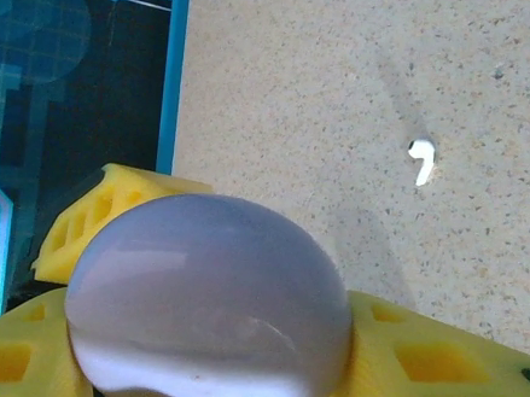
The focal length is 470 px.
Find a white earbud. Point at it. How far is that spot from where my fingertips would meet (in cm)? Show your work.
Where the fingertips would meet: pixel (212, 321), depth ≈ 9.3 cm
White earbud: pixel (423, 147), depth ≈ 31.0 cm
Forward = object depth - fingertip depth = 31.0 - 9.3 = 21.7 cm
Right of the fingertips ≈ 14.2 cm
Down from the fingertips ≈ -3.3 cm
Distance = √(forward² + right² + down²) = √(21.7² + 14.2² + (-3.3)²) = 26.1 cm
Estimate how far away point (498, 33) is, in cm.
28.5
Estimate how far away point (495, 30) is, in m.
0.29
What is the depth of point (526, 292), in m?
0.25
